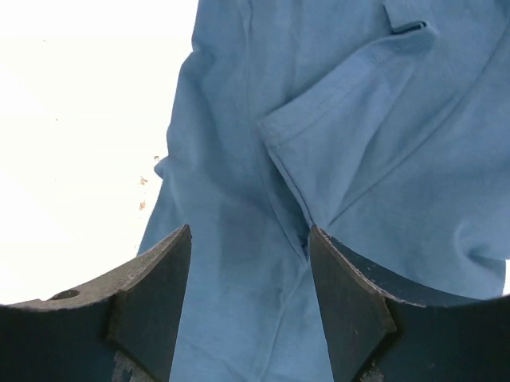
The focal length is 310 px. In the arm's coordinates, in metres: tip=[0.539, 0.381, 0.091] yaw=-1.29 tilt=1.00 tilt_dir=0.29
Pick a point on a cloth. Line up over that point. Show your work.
Cloth: at (353, 118)
Spot straight below the gripper: (251, 234)
Error right in the image ≈ 0.067 m
Error up in the image ≈ 0.074 m
Image right, in the arm's axes = (cos(yaw), sin(yaw)) = (cos(-1.29), sin(-1.29)) = (0.277, -0.961)
Image up, in the arm's axes = (-sin(yaw), cos(yaw)) = (0.961, 0.277)
Move = error right × image right + error up × image up = 0.067 × (0.277, -0.961) + 0.074 × (0.961, 0.277) = (0.090, -0.044) m
Target = tip + move = (0.539, 0.381) + (0.090, -0.044) = (0.629, 0.337) m
Length of the move = √(0.090² + (-0.044)²) = 0.100 m
Lined up before the move (within 0.02 m)? 0.100 ≥ 0.02, so no
